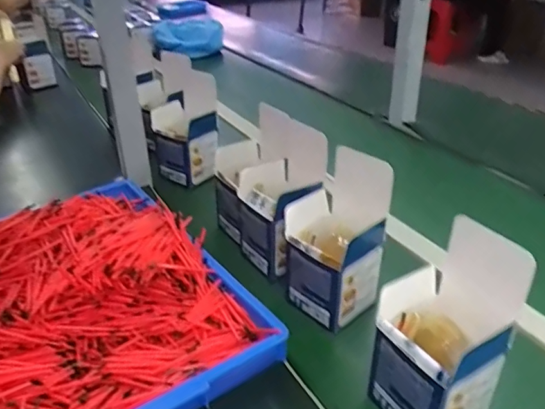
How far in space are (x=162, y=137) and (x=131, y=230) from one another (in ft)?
0.974

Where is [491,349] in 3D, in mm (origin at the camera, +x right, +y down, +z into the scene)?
(178, 118, 403)

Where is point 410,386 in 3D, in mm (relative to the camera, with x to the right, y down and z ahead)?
(119, 157, 429)

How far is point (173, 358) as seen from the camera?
490mm

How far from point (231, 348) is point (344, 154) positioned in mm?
247

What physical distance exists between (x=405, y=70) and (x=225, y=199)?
1.783ft

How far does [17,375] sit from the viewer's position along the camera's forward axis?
0.445 meters

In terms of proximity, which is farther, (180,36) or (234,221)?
(180,36)

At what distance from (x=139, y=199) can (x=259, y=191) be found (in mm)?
181

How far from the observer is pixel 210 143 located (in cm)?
91.8

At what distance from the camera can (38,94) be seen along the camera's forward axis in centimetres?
121.7

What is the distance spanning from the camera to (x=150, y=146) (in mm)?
929

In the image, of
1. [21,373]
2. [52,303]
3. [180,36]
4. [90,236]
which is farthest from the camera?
[180,36]

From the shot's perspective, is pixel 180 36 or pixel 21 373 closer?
pixel 21 373

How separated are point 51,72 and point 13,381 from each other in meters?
0.969

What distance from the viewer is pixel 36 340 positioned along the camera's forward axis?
47.2 centimetres

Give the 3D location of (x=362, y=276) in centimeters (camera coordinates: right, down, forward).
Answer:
(10.2, 8.2, 56.7)

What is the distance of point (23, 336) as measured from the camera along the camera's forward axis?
47.2cm

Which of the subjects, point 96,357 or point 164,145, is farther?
point 164,145

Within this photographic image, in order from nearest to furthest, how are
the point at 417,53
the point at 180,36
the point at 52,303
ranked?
the point at 52,303, the point at 417,53, the point at 180,36

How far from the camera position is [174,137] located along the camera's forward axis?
0.835 metres

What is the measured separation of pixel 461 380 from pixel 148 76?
88.6 centimetres

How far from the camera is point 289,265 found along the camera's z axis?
606 millimetres
